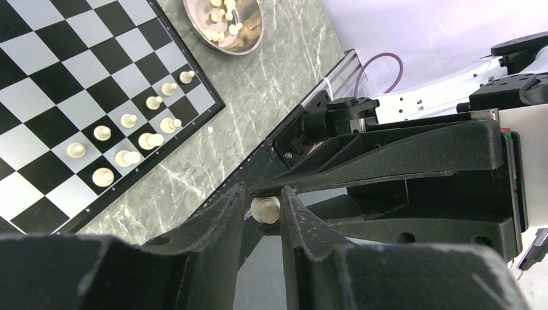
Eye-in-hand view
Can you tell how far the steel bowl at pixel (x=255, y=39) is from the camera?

43.9 centimetres

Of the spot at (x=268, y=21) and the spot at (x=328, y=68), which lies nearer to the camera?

the spot at (x=268, y=21)

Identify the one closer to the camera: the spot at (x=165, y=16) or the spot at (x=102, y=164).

the spot at (x=102, y=164)

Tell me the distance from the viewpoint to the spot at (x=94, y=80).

29.8 centimetres

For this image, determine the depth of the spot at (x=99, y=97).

30.0 centimetres

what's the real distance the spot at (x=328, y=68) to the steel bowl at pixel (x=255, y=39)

24.4 centimetres

